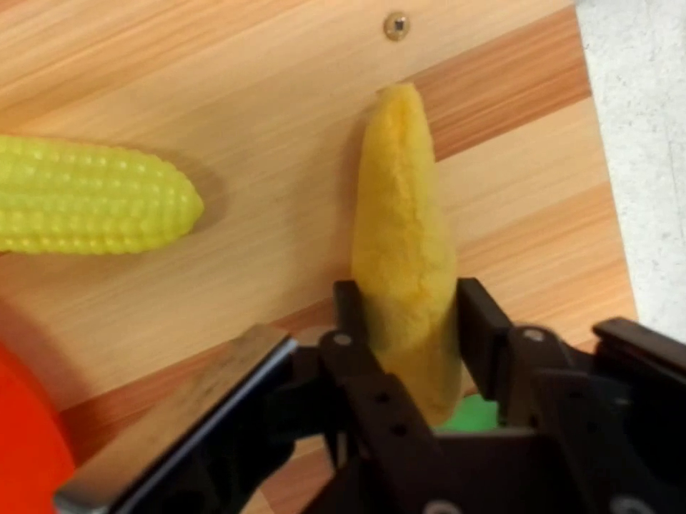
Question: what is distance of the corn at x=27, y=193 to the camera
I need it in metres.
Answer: about 0.131 m

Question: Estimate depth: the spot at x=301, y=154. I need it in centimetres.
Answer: about 16.7 cm

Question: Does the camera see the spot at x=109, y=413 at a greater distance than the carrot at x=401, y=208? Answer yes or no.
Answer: yes

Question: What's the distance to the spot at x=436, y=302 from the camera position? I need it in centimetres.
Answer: about 15.4 cm

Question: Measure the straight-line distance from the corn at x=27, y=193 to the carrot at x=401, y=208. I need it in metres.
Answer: about 0.099 m

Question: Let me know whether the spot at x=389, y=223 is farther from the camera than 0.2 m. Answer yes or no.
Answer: no

